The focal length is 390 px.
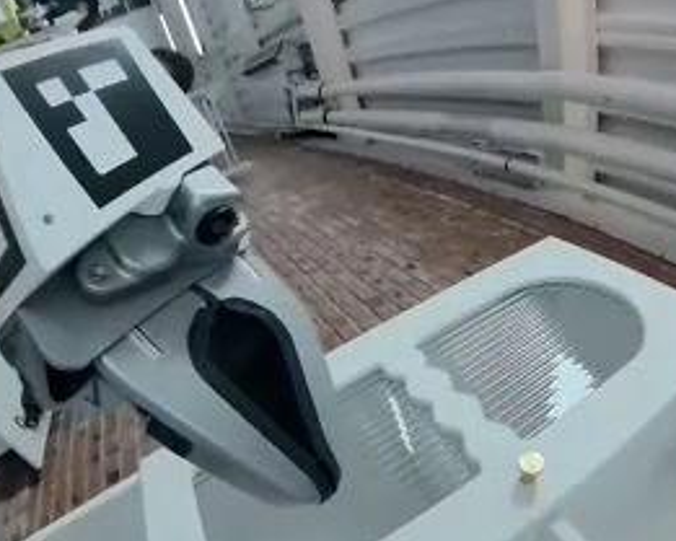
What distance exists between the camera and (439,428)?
32.8 centimetres

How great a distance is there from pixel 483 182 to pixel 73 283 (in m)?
1.654

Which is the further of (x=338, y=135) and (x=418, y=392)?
(x=338, y=135)

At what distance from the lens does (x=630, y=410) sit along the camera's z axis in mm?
274

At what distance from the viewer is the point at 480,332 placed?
0.433 m

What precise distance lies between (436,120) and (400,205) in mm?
385

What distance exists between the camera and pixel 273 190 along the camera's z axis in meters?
2.329

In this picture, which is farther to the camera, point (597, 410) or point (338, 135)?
point (338, 135)

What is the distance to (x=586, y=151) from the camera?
1021 mm

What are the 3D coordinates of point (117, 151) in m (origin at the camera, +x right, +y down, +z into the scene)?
(-0.066, -0.038, 0.116)

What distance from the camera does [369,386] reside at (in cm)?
41.1

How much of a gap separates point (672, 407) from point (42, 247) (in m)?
0.444

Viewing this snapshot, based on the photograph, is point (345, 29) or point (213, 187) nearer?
point (213, 187)

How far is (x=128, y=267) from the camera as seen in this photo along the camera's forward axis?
0.407 ft

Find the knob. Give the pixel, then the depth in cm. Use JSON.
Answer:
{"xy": [529, 469], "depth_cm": 24.4}

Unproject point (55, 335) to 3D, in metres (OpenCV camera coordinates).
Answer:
(-0.089, 0.016, 0.111)

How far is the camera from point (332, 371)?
0.436 metres

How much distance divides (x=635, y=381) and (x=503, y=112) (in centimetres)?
133.5
